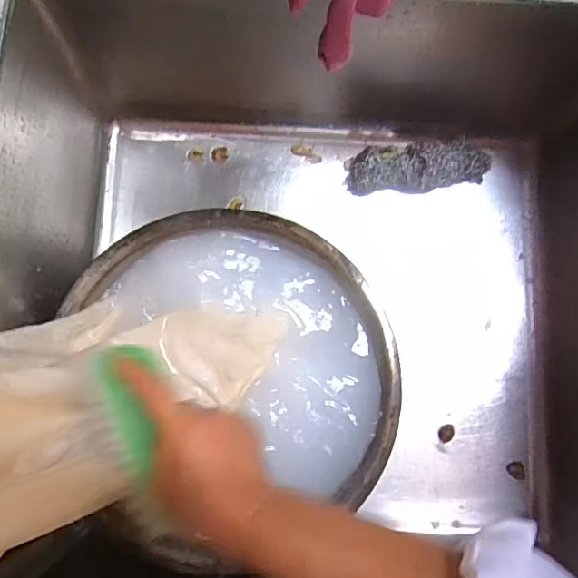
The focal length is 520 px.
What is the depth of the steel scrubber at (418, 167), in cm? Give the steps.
Edges: (345, 169), (491, 163)
Physical size ~ 18.2 cm
Size in pixels = sqrt((491 - 345)**2 + (169 - 163)**2) = 146 px
Distance = focal length * physical size / size in pixels = 520 * 18.2 / 146 = 64.8 cm
